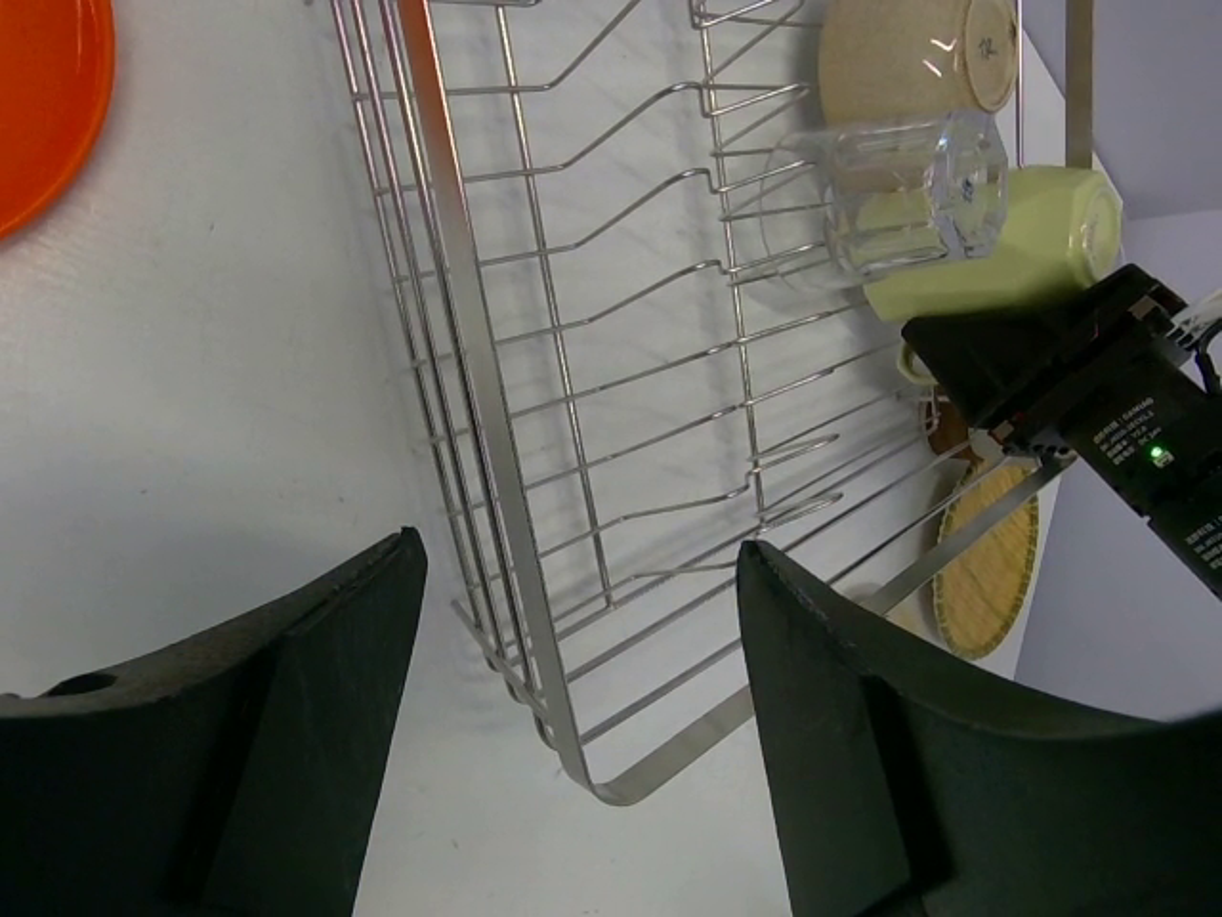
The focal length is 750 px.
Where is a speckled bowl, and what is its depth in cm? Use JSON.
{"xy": [898, 58], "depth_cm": 36.2}
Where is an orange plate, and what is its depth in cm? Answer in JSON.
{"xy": [58, 42], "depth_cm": 20.7}
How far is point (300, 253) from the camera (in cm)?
26.2
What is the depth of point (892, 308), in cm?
44.0
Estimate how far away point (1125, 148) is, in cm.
70.0
